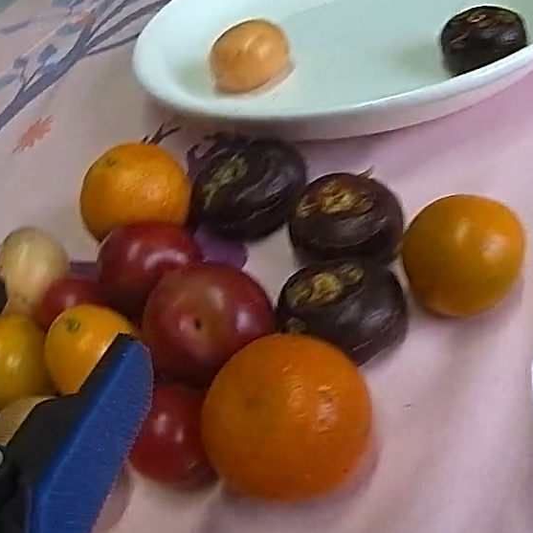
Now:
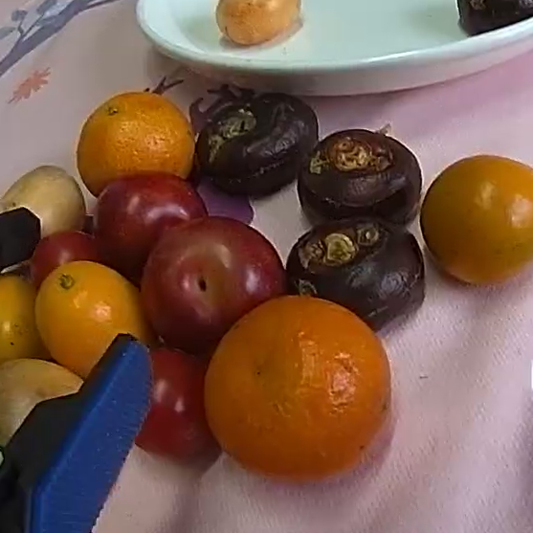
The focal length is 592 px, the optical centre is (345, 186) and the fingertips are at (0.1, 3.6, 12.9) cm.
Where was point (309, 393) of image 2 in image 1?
[295, 422]
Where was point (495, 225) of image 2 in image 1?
[469, 261]
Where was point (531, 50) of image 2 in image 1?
[512, 85]
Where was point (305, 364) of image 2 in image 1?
[291, 395]
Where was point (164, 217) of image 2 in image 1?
[162, 262]
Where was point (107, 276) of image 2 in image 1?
[110, 318]
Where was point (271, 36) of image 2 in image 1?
[262, 82]
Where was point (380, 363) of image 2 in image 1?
[361, 393]
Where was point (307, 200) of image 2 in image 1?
[297, 242]
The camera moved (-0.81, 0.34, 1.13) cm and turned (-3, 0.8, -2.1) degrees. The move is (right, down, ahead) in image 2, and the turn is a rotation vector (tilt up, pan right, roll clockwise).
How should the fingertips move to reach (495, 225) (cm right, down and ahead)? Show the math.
Same point in image 1: (469, 261)
Lens distortion: small
With the camera's turn undone = (469, 261) rotated by (3, -0.8, 2.1) degrees = (458, 234)
Disparity in x = 458 - 495 = -37 px
Pixels from centre = 458 - 345 = 113 px
Depth = (focal length * move right - pixels from centre * move ahead) / disparity = (592 * (-0.81) - 113 * 1.13) / (-37) = (-479.52 - 127.69) / (-37) = -607.21 / (-37) = 16.4 cm
Right of the camera = (x - centre x) * depth / focal length = (495 - 345) * 16.4 / 592 = 4.2 cm
Down from the camera = (y - centre y) * depth / focal length = (225 - 186) * 16.4 / 592 = 1.1 cm
Offset = (right, down, depth) - fingertips = (4.2, 1.1, 16.4) - (0.1, 3.6, 12.9) = (4.1, -2.5, 3.5) cm
Is that point where the fingertips would close? no
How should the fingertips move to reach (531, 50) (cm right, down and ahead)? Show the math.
Same point in image 1: (512, 85)
Lens distortion: too large to triangulate
Depth by eye ≈ 23.8 cm
Right of the camera ≈ 7.9 cm
Down from the camera ≈ -5.8 cm
Offset = (right, down, depth) - fingertips = (7.9, -5.8, 23.8) - (0.1, 3.6, 12.9) = (7.8, -9.4, 10.9) cm
Is that point where the fingertips would close? no
